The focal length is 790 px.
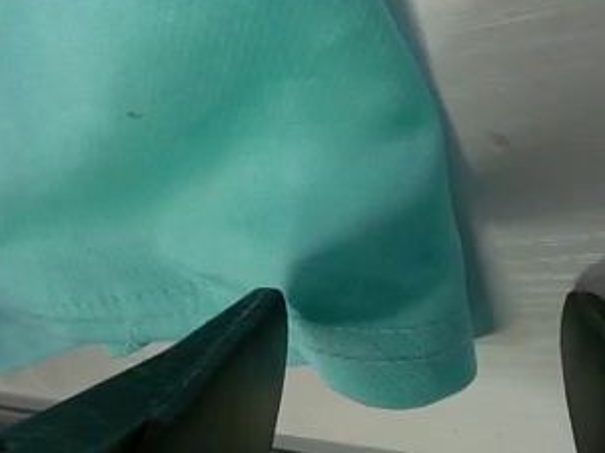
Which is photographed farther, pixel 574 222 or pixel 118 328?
pixel 118 328

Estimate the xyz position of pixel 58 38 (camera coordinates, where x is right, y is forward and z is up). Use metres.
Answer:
(-0.043, 0.148, 0.034)

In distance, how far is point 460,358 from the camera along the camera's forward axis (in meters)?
0.150

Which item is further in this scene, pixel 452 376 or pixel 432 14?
pixel 452 376

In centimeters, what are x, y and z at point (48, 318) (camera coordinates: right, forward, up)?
(-6.2, 20.6, -2.2)

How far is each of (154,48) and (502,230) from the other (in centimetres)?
6.7

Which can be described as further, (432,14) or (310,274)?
(310,274)

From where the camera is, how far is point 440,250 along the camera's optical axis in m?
0.141

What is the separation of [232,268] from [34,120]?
0.158 feet

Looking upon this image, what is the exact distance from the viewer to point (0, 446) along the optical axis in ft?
0.269

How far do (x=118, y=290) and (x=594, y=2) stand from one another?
0.418 ft

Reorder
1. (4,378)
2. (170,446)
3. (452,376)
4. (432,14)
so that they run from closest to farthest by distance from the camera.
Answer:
(170,446) → (432,14) → (452,376) → (4,378)

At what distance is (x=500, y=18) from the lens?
0.111 metres

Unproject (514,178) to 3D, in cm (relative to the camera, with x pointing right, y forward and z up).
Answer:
(3.6, 12.9, 0.8)

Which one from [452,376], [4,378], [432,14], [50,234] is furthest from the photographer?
[4,378]

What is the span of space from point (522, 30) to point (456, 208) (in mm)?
40

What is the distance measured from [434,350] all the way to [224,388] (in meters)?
0.051

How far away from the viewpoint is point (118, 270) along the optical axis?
0.185m

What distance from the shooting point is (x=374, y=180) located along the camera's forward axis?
135 millimetres

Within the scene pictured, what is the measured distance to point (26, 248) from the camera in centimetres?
19.1

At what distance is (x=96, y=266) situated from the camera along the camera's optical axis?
0.614 feet

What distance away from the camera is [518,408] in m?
0.170

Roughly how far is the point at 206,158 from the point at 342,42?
42 mm
